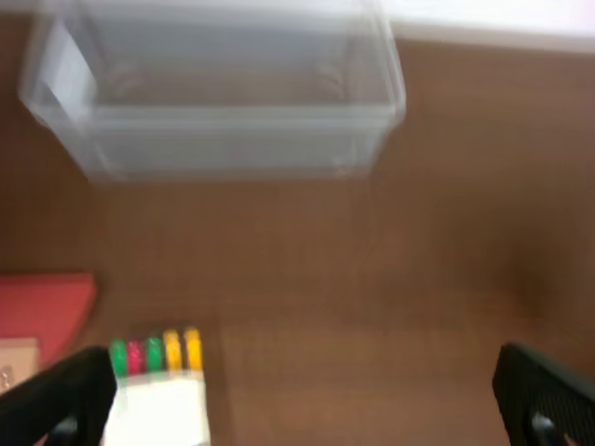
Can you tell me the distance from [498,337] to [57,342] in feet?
1.225

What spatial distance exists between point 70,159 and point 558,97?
590mm

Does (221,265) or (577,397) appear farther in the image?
(221,265)

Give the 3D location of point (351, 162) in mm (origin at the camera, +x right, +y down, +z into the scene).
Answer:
(58, -65, 433)

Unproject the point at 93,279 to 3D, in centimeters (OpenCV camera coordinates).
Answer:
(-17.2, 4.8, 34.3)

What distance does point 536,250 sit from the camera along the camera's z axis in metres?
0.407

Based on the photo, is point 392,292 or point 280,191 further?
point 280,191

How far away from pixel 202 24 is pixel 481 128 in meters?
0.348

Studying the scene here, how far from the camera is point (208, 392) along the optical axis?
32.1 cm

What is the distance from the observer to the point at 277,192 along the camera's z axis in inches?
16.17

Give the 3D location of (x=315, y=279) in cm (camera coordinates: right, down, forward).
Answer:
(1.7, 5.2, 37.2)

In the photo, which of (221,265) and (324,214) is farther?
(324,214)

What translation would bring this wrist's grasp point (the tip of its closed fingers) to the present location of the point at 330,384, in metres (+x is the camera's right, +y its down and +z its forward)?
(0.026, 0.100, 0.236)

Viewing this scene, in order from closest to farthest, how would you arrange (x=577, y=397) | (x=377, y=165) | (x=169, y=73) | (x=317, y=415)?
1. (x=577, y=397)
2. (x=317, y=415)
3. (x=377, y=165)
4. (x=169, y=73)

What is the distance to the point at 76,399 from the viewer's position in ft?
0.267

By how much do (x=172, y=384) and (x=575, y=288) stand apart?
0.384 m

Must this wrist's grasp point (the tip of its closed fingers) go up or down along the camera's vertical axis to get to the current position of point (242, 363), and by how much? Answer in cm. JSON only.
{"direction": "down", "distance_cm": 8.2}

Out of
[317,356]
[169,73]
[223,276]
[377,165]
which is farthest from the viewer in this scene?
[169,73]

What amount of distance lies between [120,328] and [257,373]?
119 mm

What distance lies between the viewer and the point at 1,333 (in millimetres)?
314

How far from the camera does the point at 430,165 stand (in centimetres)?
44.5

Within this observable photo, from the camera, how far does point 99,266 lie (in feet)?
1.180

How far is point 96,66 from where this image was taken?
0.455m

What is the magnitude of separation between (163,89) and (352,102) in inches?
8.55

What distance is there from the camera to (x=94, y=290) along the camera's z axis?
1.140 feet

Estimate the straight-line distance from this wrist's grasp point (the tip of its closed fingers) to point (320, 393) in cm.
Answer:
25.6

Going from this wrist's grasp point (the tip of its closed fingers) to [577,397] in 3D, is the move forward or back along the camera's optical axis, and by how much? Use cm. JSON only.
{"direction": "back", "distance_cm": 2.8}
